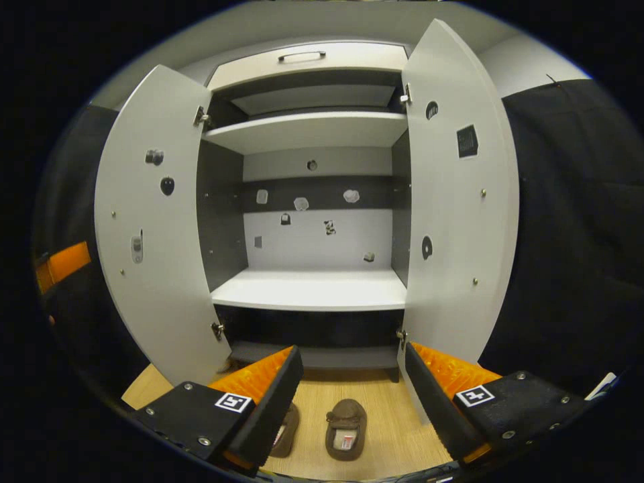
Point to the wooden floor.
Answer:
(387,429)

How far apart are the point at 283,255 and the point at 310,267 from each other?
10.9 cm

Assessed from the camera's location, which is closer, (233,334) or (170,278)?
(170,278)

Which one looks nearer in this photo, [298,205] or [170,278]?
[170,278]

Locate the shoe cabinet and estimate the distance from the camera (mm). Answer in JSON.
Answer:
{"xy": [313, 288], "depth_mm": 550}

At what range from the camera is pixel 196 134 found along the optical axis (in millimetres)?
386

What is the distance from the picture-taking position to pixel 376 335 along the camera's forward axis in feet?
2.029

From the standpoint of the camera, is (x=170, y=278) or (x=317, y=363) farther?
(x=317, y=363)

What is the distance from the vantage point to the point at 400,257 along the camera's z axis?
0.592m

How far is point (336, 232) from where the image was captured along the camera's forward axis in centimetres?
72.4

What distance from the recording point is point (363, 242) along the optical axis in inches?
28.47

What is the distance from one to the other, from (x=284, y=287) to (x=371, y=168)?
1.663ft

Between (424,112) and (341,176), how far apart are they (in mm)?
425

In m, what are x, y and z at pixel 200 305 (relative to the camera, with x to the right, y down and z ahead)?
(-0.299, 0.170, 0.440)

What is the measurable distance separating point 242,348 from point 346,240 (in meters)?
0.537

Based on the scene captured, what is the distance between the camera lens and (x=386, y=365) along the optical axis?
47.4cm

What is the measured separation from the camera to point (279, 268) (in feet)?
2.421

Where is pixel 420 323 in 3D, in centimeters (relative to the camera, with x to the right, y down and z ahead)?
(18.0, 17.2, 34.0)

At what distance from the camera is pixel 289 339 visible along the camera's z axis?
2.049 feet
